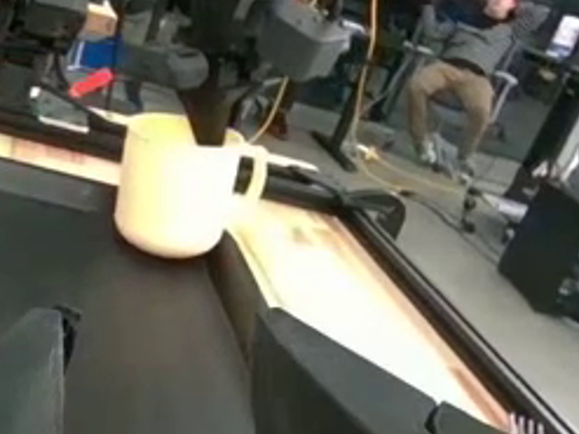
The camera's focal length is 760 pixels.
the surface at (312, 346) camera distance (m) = 0.095
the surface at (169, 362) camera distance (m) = 0.446
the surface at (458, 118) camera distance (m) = 4.948
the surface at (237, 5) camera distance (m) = 0.519
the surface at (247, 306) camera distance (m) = 0.527
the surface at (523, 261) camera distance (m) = 3.842
